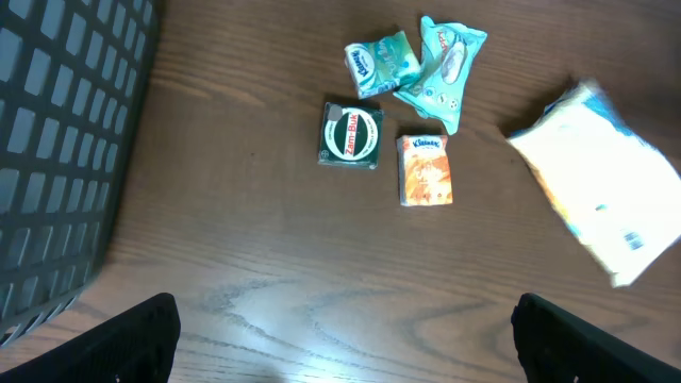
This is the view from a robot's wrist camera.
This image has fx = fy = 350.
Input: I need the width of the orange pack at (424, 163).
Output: 5.3 cm.
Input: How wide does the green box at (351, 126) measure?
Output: 6.0 cm.
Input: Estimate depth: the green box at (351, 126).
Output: 36.2 cm.
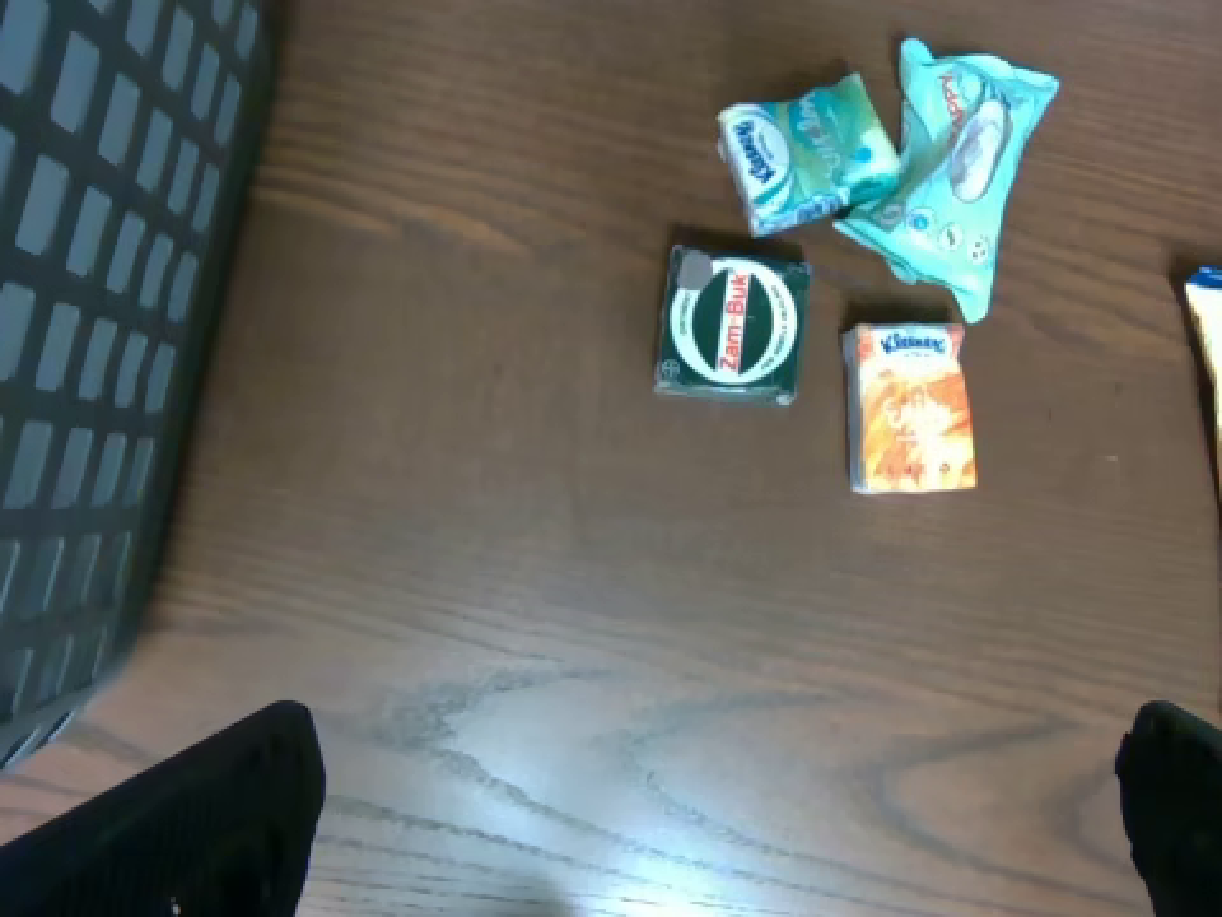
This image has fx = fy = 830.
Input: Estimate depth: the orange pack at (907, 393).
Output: 35.6 cm.
